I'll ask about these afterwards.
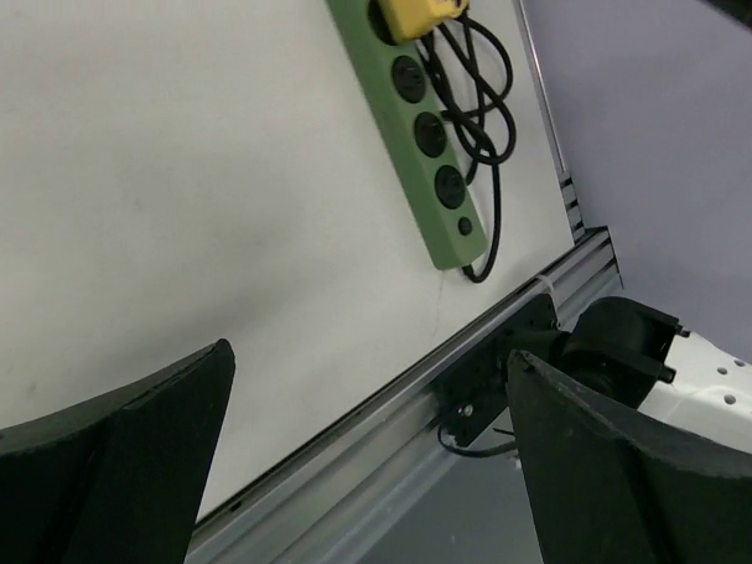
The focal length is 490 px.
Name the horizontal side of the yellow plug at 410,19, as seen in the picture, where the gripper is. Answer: Left
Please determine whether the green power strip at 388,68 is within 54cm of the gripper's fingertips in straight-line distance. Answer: Yep
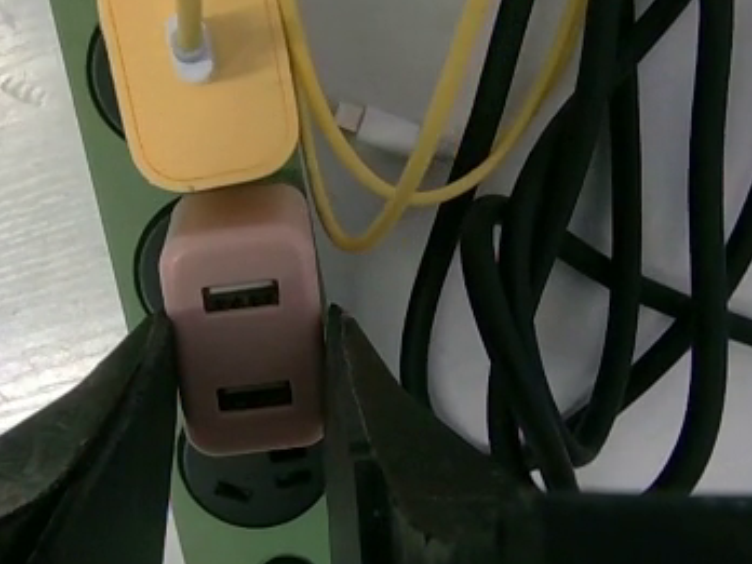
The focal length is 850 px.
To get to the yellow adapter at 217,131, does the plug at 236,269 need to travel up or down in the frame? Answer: Up
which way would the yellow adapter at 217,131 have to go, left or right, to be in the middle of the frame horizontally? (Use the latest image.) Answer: Right
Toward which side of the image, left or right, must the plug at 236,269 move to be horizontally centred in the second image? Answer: Right
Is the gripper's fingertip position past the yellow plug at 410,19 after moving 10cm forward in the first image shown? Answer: Nope
